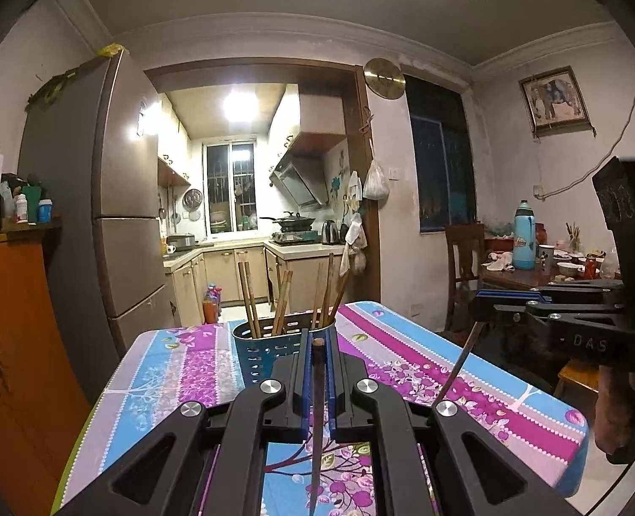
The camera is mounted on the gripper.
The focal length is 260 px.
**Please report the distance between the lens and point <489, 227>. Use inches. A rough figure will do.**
about 73 in

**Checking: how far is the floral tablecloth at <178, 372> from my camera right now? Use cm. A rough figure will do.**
about 45 cm

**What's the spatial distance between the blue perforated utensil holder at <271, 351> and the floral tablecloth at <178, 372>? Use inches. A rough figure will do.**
about 11 in

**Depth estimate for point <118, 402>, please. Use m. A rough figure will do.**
about 0.32 m

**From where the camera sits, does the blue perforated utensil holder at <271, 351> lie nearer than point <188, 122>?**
yes

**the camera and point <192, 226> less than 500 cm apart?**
yes

